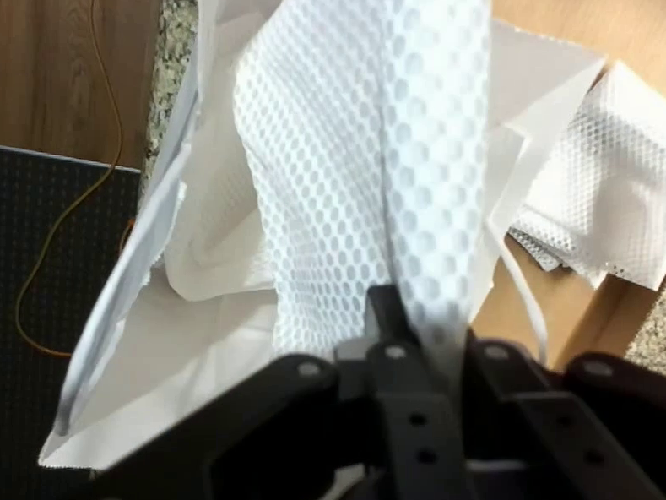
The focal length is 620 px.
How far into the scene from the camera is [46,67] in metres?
1.301

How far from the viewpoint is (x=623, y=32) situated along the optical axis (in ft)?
1.864

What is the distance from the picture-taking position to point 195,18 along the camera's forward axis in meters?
0.500

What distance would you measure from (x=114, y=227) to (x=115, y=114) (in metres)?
0.251

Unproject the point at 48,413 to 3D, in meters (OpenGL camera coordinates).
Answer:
(-0.673, -0.386, -1.421)

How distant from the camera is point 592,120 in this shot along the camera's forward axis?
56.3 centimetres

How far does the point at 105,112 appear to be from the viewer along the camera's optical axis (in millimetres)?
1337

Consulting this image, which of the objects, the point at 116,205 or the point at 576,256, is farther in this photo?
the point at 116,205

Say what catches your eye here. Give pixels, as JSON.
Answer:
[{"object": "white cloth towel", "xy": [341, 160]}]

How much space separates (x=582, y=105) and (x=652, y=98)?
0.060m

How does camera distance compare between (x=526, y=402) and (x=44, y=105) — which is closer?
(x=526, y=402)

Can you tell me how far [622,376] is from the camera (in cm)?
12.0

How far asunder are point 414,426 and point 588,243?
0.537 m

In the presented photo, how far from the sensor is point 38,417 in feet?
4.667

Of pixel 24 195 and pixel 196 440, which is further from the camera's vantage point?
pixel 24 195

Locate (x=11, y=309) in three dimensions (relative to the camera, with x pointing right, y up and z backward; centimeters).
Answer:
(-71.1, -13.2, -133.2)

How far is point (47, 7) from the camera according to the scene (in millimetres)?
1267

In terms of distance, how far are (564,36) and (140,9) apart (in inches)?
39.35
